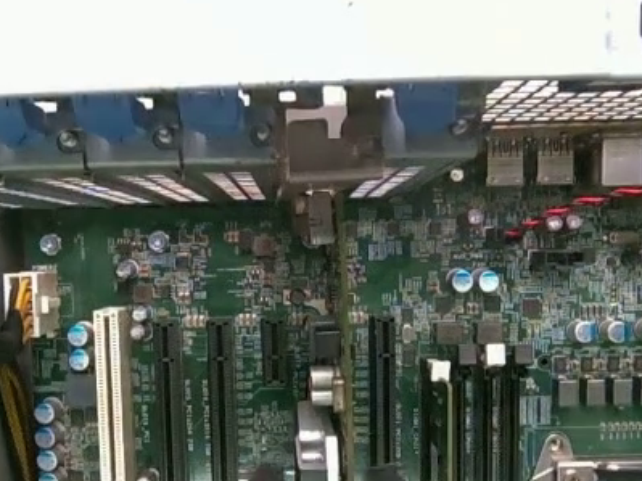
Comparing how far the surface at (42, 8) and the gpu @ (316, 462) are from the camera, the farther is the gpu @ (316, 462).
Comparing how far the green motherboard @ (211, 303) and the surface at (214, 76) are from the camera, the farther is the green motherboard @ (211, 303).
Comparing how far the surface at (462, 277) and the surface at (63, 58) are from the camera, the farther is the surface at (462, 277).
The camera is separated from the surface at (226, 406) by 24.3 centimetres.
The 3D distance between the green motherboard @ (211, 303) and the gpu @ (316, 462) comes to 9.1 centimetres.
The distance between the camera and the surface at (296, 304) comes out to 24.4 centimetres.
